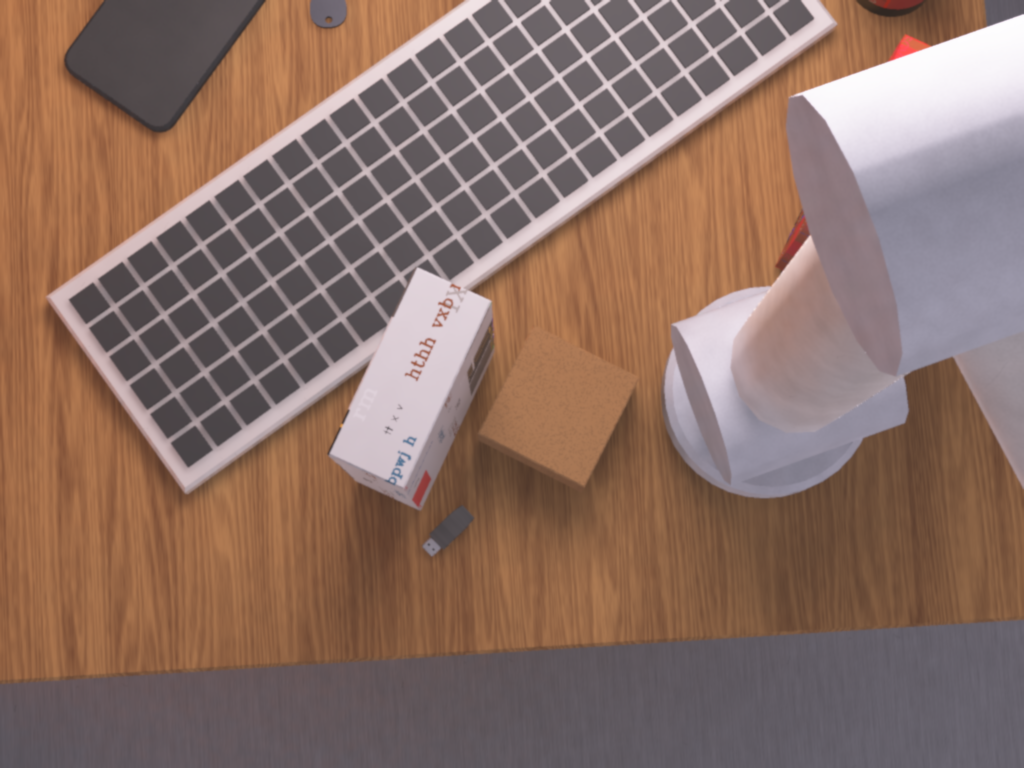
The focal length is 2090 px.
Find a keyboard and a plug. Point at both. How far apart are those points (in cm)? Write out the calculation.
Keyboard: pixel (400, 197), depth: about 112.4 cm
Plug: pixel (448, 530), depth: about 111.5 cm
Difference in the image plane: about 18.0 cm
Depth difference = 112.4 - 111.5 = 0.9 cm
Total distance = sqrt(difference in the image plane^2 + depth difference^2) = sqrt(18.0^2 + 0.9^2) = 18.0 cm
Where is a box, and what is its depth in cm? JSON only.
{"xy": [416, 389], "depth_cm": 95.0}
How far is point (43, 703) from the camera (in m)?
2.005
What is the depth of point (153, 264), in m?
1.120
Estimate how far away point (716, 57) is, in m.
1.136
